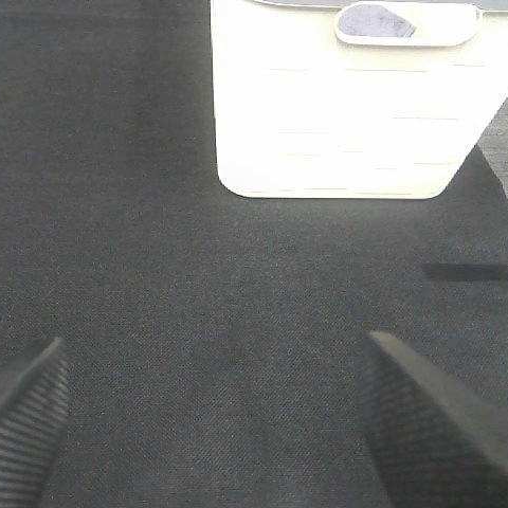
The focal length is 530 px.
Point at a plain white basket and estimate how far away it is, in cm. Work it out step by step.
Position in the image: (348, 118)
Endpoints: (214, 100), (504, 100)
Size in pixels = 504 - 214 = 290 px
Physical size ~ 21.2 cm
Depth = focal length * physical size / size in pixels = 530 * 21.2 / 290 = 38.7 cm
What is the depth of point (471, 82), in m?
0.373
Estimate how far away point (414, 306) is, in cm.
41.7
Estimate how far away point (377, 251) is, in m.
0.450
